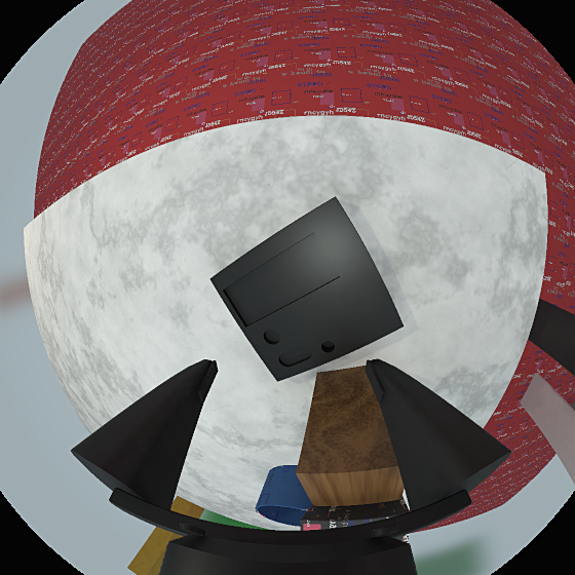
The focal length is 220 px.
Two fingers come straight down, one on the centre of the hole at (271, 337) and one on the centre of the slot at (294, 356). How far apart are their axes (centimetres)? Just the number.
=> 2.7
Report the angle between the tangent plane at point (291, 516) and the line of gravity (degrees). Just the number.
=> 0
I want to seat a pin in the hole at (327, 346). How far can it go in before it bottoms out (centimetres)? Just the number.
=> 1.0
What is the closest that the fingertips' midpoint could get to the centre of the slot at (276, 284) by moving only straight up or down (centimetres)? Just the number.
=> 3.6
